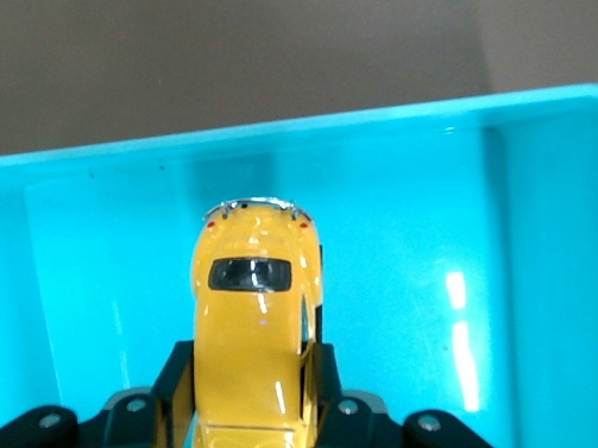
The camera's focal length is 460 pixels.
the spot at pixel (514,246) camera range = 258 mm.
the spot at pixel (37,442) vs the spot at pixel (511,259) nearer = The spot at pixel (37,442).
3D distance between the spot at pixel (63,224) and the spot at pixel (438,105) = 245 mm.
